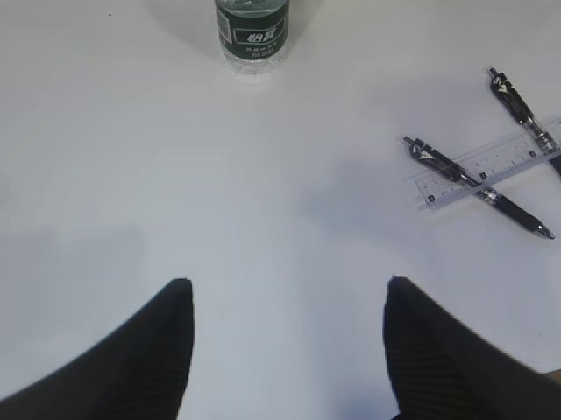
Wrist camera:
> The surface at column 303, row 46 — depth?
16.0 inches
> The surface at column 39, row 239 — depth?
13.7 inches
> The surface at column 314, row 306 — depth?
13.5 inches
> The surface at column 264, row 222 — depth?
14.1 inches
> The surface at column 398, row 46 — depth?
16.2 inches
> The surface at column 535, row 118 — depth?
15.5 inches
